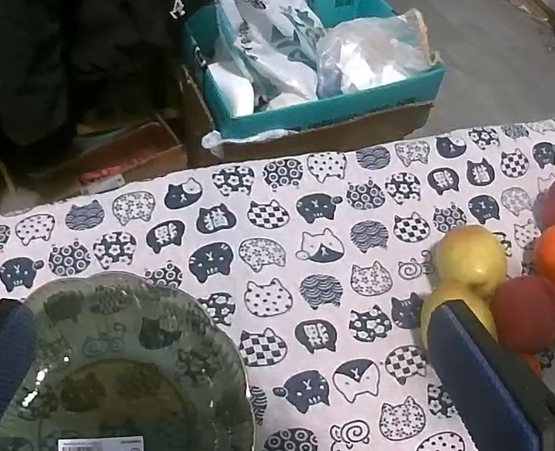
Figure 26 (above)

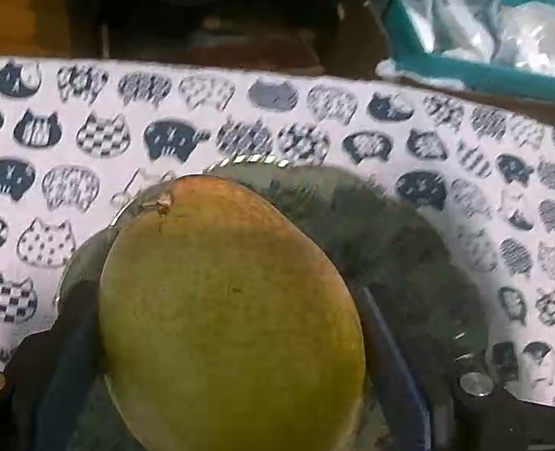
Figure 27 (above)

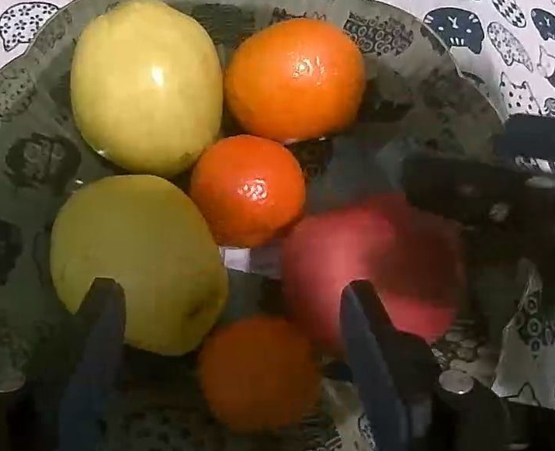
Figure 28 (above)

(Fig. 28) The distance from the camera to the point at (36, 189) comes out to twenty-one centimetres.
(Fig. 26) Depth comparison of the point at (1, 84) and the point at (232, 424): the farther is the point at (1, 84).
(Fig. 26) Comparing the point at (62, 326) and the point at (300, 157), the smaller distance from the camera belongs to the point at (62, 326).
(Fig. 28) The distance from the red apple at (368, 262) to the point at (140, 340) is eight centimetres.
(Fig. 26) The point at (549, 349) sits forty centimetres from the camera.
